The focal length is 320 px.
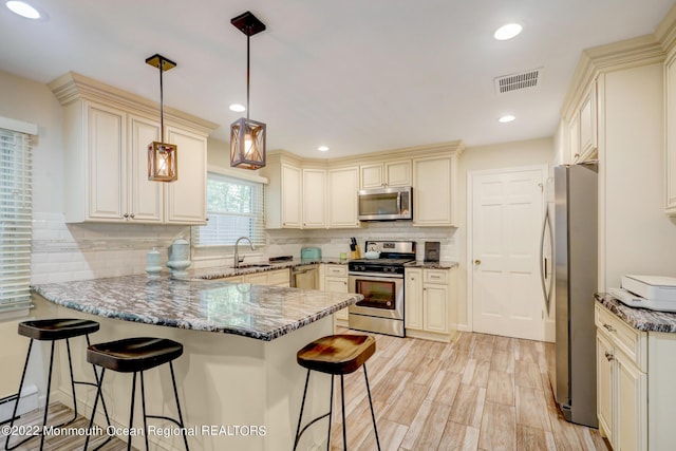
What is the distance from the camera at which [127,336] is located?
2.01 metres

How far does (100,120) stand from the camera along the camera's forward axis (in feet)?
8.30

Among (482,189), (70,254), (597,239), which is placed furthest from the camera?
(482,189)

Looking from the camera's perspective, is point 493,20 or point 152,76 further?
point 152,76

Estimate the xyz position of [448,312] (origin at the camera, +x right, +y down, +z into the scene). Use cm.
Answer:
(130, 102, 383)

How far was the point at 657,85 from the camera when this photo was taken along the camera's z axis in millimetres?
1977

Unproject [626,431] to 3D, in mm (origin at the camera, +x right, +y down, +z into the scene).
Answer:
(1433, 1022, 1605)

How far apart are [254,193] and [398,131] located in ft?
7.09

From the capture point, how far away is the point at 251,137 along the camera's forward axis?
179cm

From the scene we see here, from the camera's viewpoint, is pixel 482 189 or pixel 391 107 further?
pixel 482 189

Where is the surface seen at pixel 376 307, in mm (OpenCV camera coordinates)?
(502, 1072, 4211)

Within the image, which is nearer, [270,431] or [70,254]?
[270,431]

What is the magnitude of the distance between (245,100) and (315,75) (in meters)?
0.77

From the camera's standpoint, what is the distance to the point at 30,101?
2.43 metres

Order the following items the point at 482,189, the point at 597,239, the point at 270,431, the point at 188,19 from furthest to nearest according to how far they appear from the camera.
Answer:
the point at 482,189 → the point at 597,239 → the point at 188,19 → the point at 270,431

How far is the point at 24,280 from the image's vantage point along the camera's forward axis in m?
2.34

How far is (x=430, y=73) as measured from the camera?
236cm

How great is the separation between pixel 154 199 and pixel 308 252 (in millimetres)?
2586

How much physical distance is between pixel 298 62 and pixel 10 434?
3.05m

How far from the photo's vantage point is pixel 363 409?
2398mm

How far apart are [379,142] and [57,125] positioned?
315 cm

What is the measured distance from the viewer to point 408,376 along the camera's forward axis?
297 centimetres

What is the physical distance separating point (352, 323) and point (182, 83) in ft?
11.1
